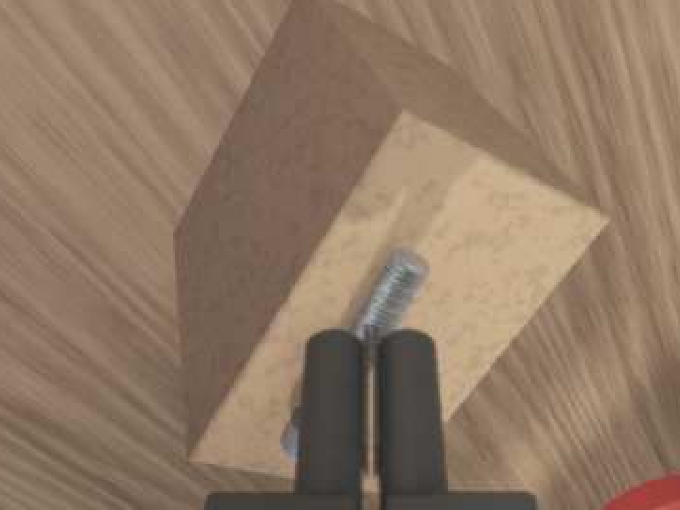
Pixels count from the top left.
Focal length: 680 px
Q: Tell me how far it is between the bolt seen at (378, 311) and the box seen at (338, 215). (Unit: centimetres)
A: 2.0 cm
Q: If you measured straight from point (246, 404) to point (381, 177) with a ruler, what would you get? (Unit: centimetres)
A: 5.9 cm
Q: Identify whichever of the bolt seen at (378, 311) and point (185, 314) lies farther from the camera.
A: Point (185, 314)
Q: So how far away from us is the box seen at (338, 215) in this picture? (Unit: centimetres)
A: 12.7 cm
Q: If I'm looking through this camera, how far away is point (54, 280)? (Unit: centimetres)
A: 23.2 cm
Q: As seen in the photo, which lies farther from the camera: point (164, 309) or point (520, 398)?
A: Point (520, 398)
